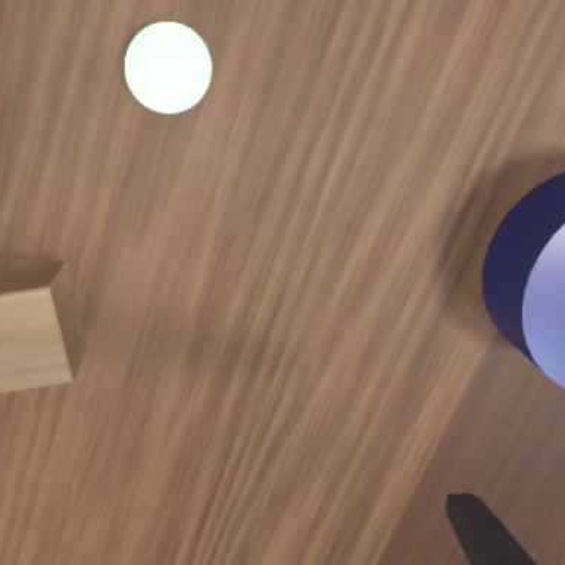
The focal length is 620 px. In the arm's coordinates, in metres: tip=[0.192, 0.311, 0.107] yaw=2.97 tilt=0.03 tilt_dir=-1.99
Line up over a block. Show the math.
Block: pixel (11, 330)
Going straight down, the gripper lands at: (165, 383)
Gap right in the picture ≈ -0.031 m
Gap up in the picture ≈ 0.024 m
Picture right, in the arm's axes = (cos(yaw), sin(yaw)) = (cos(2.97), sin(2.97)) = (-0.985, 0.171)
Picture up, in the arm's axes = (-sin(yaw), cos(yaw)) = (-0.171, -0.985)
Move = gap right × picture right + gap up × picture up = -0.031 × (-0.985, 0.171) + 0.024 × (-0.171, -0.985) = (0.026, -0.029) m
New position = tip + move = (0.192, 0.311) + (0.026, -0.029) = (0.218, 0.282) m
Distance to move = √(0.026² + (-0.029)²) = 0.039 m
Lined up before the move (within 0.02 m)? 0.039 ≥ 0.02, so no
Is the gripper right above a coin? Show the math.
Coin: pixel (168, 66)
Going straight down, the gripper lands at: (165, 383)
Gap right in the picture ≈ 0.004 m
Gap up in the picture ≈ 0.077 m
Picture right, in the arm's axes = (cos(yaw), sin(yaw)) = (cos(2.97), sin(2.97)) = (-0.985, 0.171)
Picture up, in the arm's axes = (-sin(yaw), cos(yaw)) = (-0.171, -0.985)
Move = gap right × picture right + gap up × picture up = 0.004 × (-0.985, 0.171) + 0.077 × (-0.171, -0.985) = (-0.017, -0.075) m
New position = tip + move = (0.192, 0.311) + (-0.017, -0.075) = (0.175, 0.236) m
Distance to move = √((-0.017)² + (-0.075)²) = 0.077 m
Lined up (within 0.02 m)? 0.077 ≥ 0.02, so no
